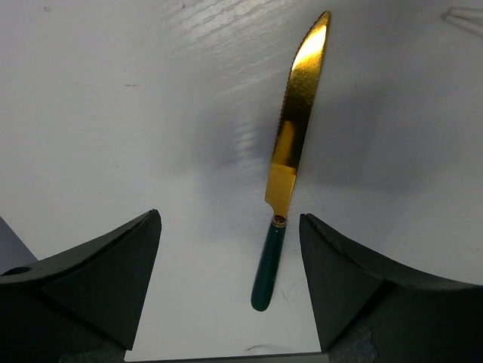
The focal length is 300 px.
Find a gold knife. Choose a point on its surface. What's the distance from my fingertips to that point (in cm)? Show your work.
Where the fingertips would meet: pixel (228, 218), depth ≈ 14.9 cm
Gold knife: pixel (304, 76), depth ≈ 14.5 cm
Forward = object depth - fingertip depth = 14.5 - 14.9 = -0.4 cm
Right of the fingertips ≈ 3.7 cm
Down from the fingertips ≈ -7.0 cm
Straight-line distance = √(forward² + right² + down²) = √((-0.4)² + 3.7² + (-7.0)²) = 7.9 cm
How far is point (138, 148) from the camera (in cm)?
19.0
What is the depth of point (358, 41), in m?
0.135
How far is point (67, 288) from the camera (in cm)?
7.2
